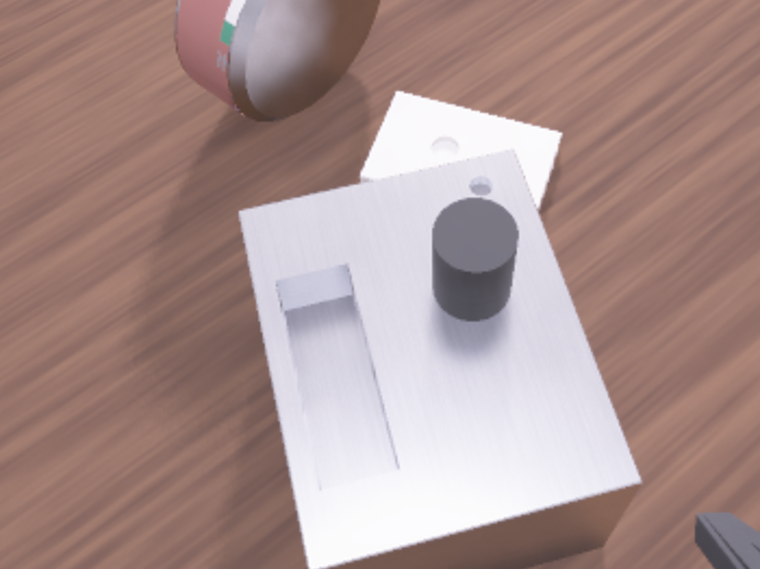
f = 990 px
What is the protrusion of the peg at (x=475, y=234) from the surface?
29 mm
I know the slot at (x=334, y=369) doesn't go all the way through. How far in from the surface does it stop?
20 mm
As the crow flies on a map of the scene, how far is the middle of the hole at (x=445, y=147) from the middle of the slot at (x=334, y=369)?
120 mm
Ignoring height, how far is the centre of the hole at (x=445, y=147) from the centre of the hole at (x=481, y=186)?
58 mm
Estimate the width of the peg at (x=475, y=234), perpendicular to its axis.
22 mm
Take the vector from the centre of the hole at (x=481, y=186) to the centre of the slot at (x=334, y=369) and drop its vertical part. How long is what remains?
72 mm
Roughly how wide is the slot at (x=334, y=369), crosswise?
21 mm
